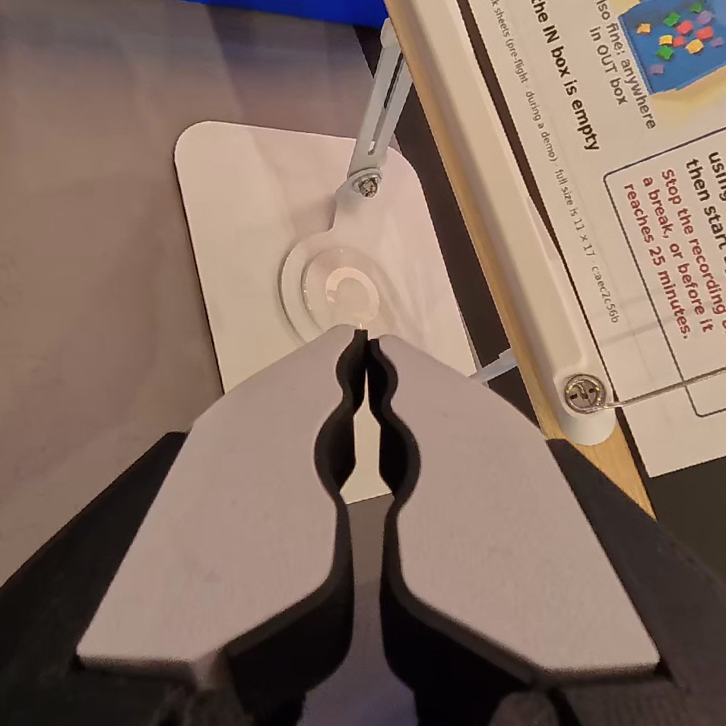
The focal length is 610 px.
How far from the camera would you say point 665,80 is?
About 19.6 cm.

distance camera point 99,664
About 6.4 cm.

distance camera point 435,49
About 19.2 cm.

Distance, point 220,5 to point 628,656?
About 42.7 cm.

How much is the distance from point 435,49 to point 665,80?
About 7.5 cm.

